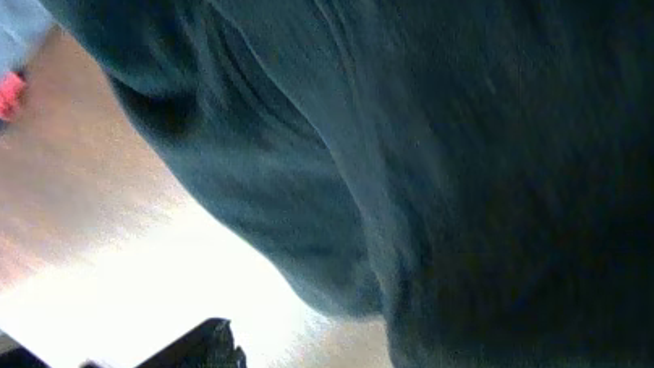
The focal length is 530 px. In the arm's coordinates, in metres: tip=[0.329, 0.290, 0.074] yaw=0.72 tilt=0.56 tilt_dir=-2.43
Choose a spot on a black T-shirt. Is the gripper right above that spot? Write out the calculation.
Black T-shirt: at (528, 88)
Where the gripper would land: (550, 176)
Offset right in the image ≈ 0.013 m, ignoring height (the point only appears left of the landing spot because of the viewpoint)
Offset up in the image ≈ 0.046 m
Image right, in the arm's axes = (cos(yaw), sin(yaw)) = (cos(0.72), sin(0.72)) = (0.752, 0.659)
Image up, in the arm's axes = (-sin(yaw), cos(yaw)) = (-0.659, 0.752)
Move = offset right × image right + offset up × image up = 0.013 × (0.752, 0.659) + 0.046 × (-0.659, 0.752) = (-0.021, 0.043) m
Goal = tip + move = (0.329, 0.290) + (-0.021, 0.043) = (0.308, 0.333) m
Length of the move = √((-0.021)² + 0.043²) = 0.048 m
Lined up (within 0.02 m)? 0.048 ≥ 0.02, so no
